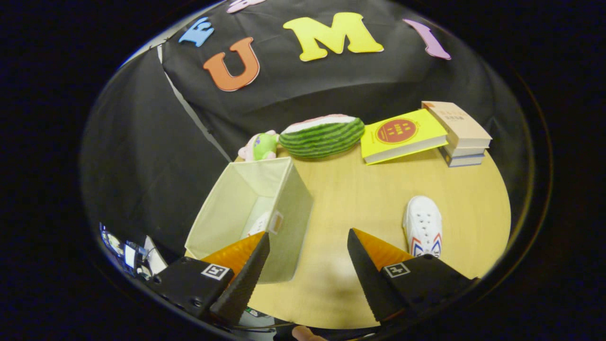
How far into the scene is the storage box near (293, 213), counting from the camera?
Answer: approximately 293 millimetres
What's the camera's distance to the striped green watermelon-slice plush near (322, 136)?
Answer: approximately 442 millimetres
Depth of the worktop near (360, 204) from the viewer?
Answer: approximately 355 millimetres
Let me check the distance from the flat yellow book near (403, 135) to the worktop near (360, 204).
Answer: approximately 262 millimetres
The flat yellow book near (403, 135) vs the white shoe near (422, 225): how much deeper into the scene is the first?
Answer: approximately 152 millimetres
Which one is more distant from the lens: the spot at (306, 170) or the spot at (196, 98)?
Answer: the spot at (196, 98)
I need to know: is the spot at (426, 204) over 500 millimetres from the camera? Reply YES or NO.
Answer: NO
Tell me which of the spot at (273, 92) and the spot at (240, 245) is more distant from the lens.
Answer: the spot at (273, 92)
